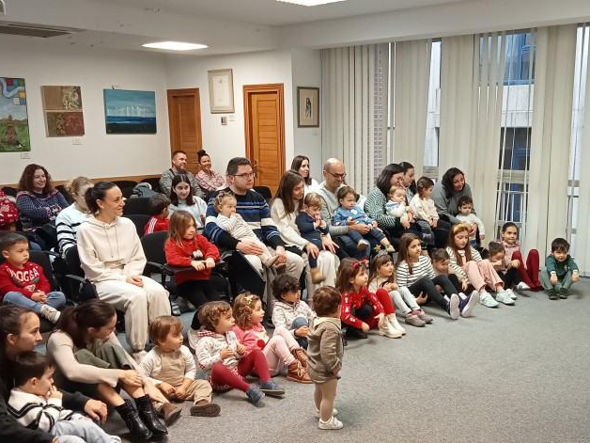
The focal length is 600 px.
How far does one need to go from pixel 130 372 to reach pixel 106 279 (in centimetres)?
108

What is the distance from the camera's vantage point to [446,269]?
16.9 ft

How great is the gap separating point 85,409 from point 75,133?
254 inches

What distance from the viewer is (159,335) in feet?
10.9

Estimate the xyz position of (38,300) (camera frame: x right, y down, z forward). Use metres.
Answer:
(-1.55, 0.48, 3.79)

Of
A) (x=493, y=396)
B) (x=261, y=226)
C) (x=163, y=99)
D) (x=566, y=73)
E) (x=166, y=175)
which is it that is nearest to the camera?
(x=493, y=396)

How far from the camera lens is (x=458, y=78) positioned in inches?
259

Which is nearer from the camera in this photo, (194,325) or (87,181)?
(194,325)

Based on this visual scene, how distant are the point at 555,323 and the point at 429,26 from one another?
3.53 metres

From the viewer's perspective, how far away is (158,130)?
9616mm

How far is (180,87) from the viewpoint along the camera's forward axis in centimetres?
938

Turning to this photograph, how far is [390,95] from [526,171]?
6.57 ft

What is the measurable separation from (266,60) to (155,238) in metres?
4.22

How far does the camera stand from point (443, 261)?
16.6 feet

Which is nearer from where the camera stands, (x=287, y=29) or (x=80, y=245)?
(x=80, y=245)

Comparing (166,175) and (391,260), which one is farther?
(166,175)

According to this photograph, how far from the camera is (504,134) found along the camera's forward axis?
6314mm

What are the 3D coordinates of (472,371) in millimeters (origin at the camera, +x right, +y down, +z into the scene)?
(1138, 961, 3738)

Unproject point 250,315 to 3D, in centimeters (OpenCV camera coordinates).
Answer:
(-27, 58, 371)

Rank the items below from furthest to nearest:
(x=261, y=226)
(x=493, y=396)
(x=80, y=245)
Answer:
(x=261, y=226), (x=80, y=245), (x=493, y=396)

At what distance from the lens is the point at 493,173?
6.44 m

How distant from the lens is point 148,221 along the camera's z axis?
5249 mm

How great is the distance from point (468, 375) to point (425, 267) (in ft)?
4.94
